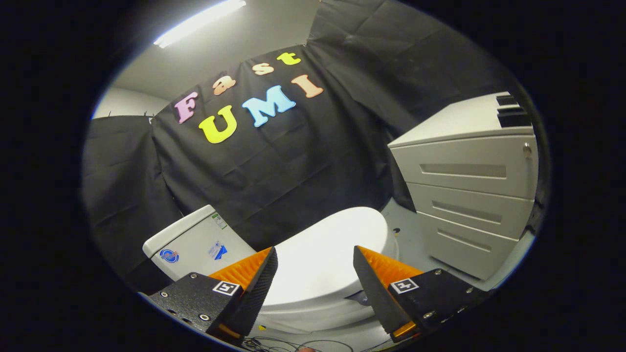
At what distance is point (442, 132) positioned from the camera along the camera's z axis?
23.2cm

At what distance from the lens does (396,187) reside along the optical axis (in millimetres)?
1282

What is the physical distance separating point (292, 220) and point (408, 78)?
4.491 ft

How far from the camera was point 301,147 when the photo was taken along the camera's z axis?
118.7 cm

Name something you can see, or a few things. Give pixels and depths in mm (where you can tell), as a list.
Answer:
- white drawer cabinet (469, 195)
- cistern (196, 242): 318 mm
- toilet lid (325, 254)

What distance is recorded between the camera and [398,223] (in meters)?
0.98

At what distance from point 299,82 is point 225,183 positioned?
1.14 meters

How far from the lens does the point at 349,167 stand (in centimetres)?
125.9

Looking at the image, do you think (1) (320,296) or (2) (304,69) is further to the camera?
(2) (304,69)

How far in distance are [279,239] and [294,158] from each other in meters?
0.77

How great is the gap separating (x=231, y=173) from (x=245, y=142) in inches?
11.81

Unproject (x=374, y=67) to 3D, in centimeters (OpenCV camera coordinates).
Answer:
(34.8, -77.7, 66.2)

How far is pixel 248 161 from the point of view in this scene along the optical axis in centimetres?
110.8

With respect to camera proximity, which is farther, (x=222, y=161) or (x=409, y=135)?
(x=222, y=161)

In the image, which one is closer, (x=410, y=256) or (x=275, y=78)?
(x=410, y=256)

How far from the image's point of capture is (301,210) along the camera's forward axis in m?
1.21

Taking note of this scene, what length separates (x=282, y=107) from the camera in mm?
1137

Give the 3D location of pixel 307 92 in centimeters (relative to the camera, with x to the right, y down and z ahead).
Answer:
(-8.1, -82.9, 113.4)
